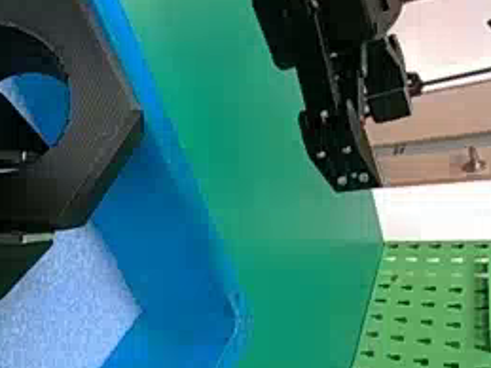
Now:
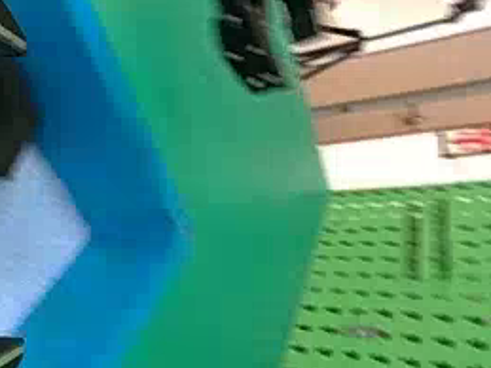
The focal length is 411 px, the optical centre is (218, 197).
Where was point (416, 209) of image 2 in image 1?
[483, 268]
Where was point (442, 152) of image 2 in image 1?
out of view
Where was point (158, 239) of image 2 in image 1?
[215, 328]
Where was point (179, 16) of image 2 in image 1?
[237, 75]
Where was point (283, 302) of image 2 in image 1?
out of view
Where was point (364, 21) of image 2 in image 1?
[417, 60]
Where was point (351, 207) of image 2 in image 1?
[409, 261]
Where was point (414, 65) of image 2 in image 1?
[472, 106]
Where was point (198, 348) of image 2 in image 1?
out of view
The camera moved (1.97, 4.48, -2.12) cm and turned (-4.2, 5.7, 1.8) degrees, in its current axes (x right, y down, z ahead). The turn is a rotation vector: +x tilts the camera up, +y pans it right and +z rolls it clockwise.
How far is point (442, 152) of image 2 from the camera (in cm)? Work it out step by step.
In image 1: out of view, so can't triangulate
Estimated depth ≈ 131.0 cm
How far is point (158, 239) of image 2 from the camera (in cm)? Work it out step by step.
In image 1: (215, 328)
Lens distortion: small
Corrected for the turn = (215, 328) rotated by (4.2, -5.7, -1.8) degrees = (178, 297)
Parallax in y = 297 - 239 = 58 px
Pixels from centre = 297 - 197 = 100 px
Depth = (focal length × move down - pixels from centre × move ahead) / parallax = (411 × 4.48 - 100 × (-2.12)) / 58 = (1841.28 - (-212)) / 58 = 2053.28 / 58 = 35.4 cm
